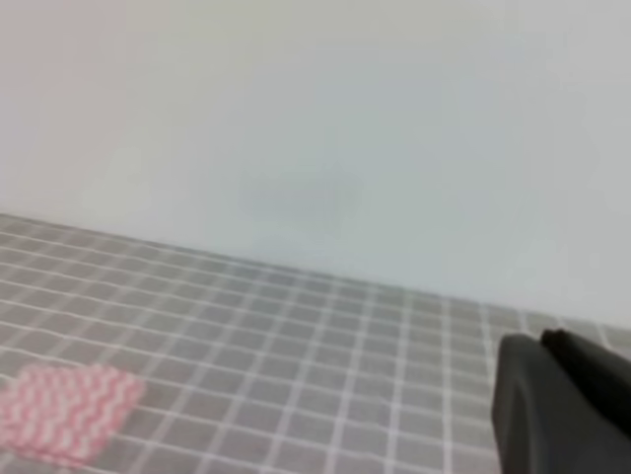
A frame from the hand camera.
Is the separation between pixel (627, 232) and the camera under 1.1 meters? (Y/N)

Y

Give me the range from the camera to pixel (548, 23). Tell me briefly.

Pixel (548, 23) sits 61.3 centimeters from the camera.

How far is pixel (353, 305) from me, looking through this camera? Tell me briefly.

Measured from the camera, pixel (353, 305) is 73.0 centimeters away.

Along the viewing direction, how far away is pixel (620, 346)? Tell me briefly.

Pixel (620, 346) sits 71.0 centimeters from the camera.

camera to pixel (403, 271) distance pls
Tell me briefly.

The camera sees pixel (403, 271) at a depth of 78.1 centimeters.

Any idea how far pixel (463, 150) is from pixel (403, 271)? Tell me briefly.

Pixel (463, 150) and pixel (403, 271) sit about 17.6 centimeters from each other.

